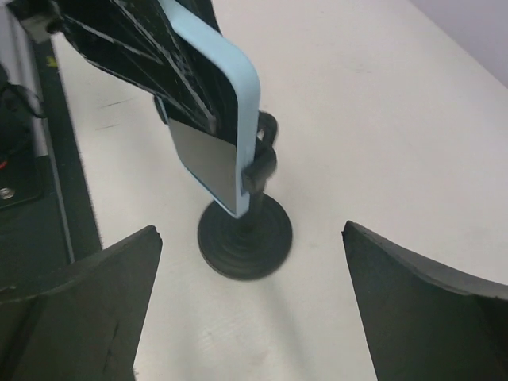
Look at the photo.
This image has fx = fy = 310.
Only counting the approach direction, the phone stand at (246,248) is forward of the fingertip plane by 4 in.
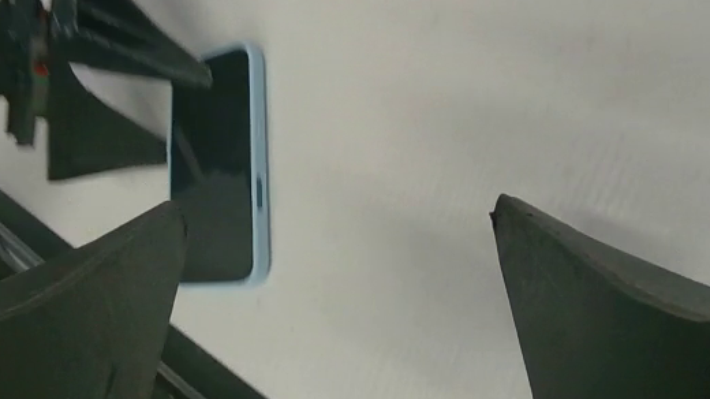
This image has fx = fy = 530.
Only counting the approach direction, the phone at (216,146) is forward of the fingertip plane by 5 in.
